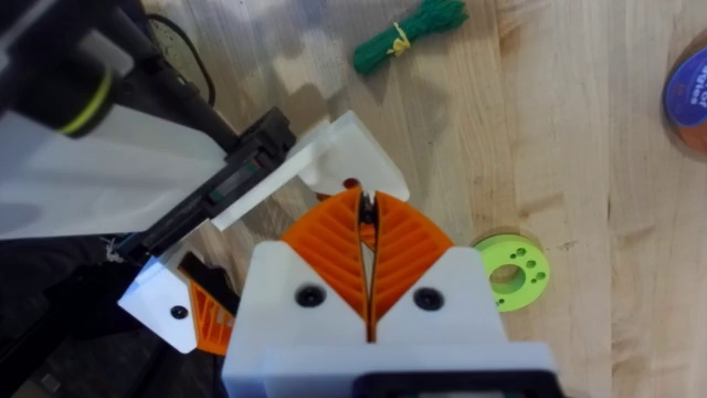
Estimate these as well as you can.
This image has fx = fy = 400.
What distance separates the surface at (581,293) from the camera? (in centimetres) 45.8 cm.
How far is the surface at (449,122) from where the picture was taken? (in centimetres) 38.3 cm.
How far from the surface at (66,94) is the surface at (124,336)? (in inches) 73.1 in.
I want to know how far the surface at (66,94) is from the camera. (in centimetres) 8.6 cm.
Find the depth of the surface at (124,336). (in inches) 63.5 in.
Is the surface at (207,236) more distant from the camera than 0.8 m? No.
